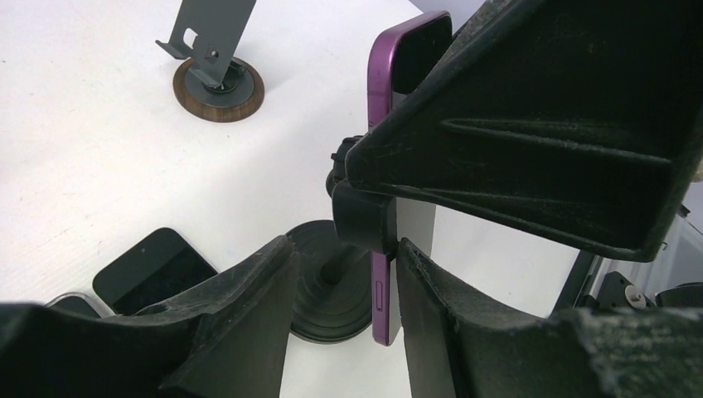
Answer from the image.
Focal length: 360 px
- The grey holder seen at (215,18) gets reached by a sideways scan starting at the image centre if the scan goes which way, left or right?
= left
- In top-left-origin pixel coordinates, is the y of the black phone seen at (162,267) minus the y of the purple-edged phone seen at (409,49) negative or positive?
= positive
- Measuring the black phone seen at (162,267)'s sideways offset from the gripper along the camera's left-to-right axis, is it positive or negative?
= negative
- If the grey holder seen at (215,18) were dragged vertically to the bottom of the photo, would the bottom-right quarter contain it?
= no
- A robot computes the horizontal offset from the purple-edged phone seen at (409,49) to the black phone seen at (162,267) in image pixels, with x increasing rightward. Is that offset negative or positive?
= negative
